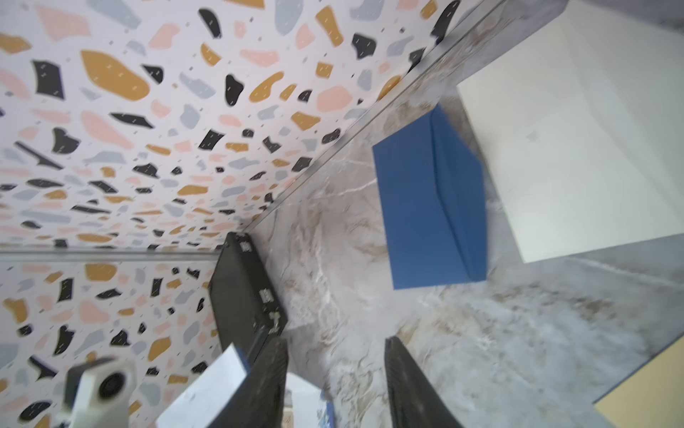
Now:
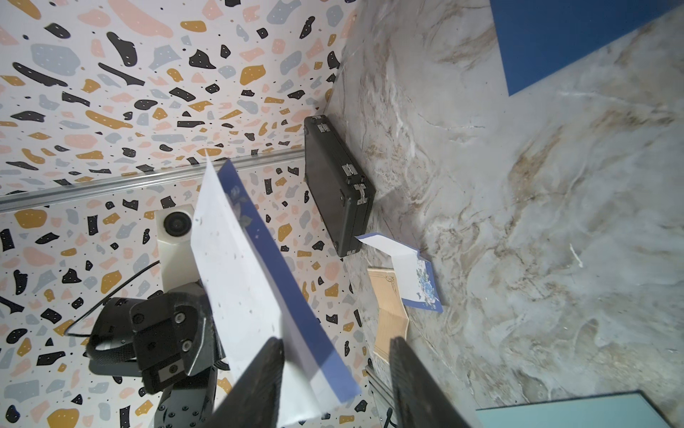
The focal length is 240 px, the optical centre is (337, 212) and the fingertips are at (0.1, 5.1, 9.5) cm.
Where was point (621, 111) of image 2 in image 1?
[443, 322]
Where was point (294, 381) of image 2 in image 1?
out of view
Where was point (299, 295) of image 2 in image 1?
out of view
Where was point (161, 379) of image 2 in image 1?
out of view
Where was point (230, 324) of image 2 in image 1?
out of view
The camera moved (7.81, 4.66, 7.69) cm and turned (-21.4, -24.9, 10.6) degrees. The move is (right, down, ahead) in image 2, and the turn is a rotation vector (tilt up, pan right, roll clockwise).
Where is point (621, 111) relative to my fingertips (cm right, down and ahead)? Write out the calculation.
Match in image 1: (443, 322)
Lens distortion: small, but non-square pixels can throw off triangulation
Depth ≈ 15.2 cm
Right of the camera ≈ 18.1 cm
Down from the camera ≈ -5.9 cm
From the fingertips = (right, down, depth) - fingertips = (18.1, -5.9, 15.2) - (0.1, 5.1, 9.5) = (18.0, -11.0, 5.7) cm
Is that point where the fingertips would close? no
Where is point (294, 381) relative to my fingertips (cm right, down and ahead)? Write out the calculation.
Match in image 1: out of view, so can't triangulate
Depth ≈ 9.4 cm
Right of the camera ≈ -1.7 cm
Down from the camera ≈ 6.2 cm
From the fingertips = (right, down, depth) - fingertips = (-1.7, 6.2, 9.4) - (0.1, 5.1, 9.5) = (-1.8, 1.1, -0.1) cm
Is that point where the fingertips would close? yes
